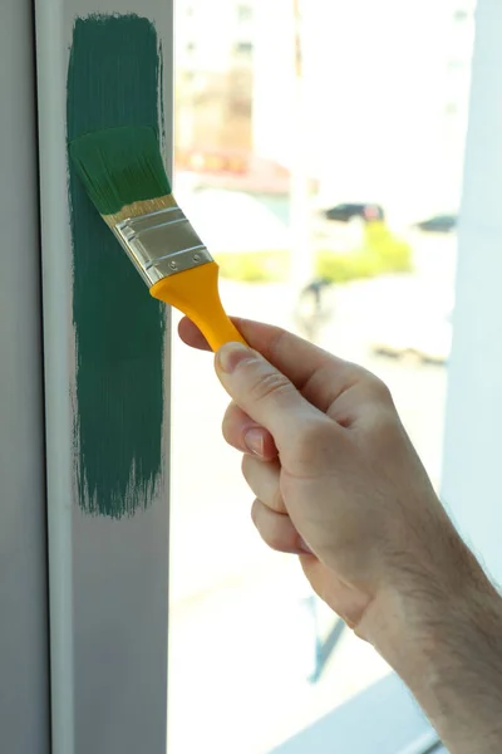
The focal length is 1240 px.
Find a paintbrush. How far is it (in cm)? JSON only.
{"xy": [152, 224], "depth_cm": 67.4}
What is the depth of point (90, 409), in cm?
71.4
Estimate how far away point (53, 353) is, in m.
0.702
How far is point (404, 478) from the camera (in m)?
0.715
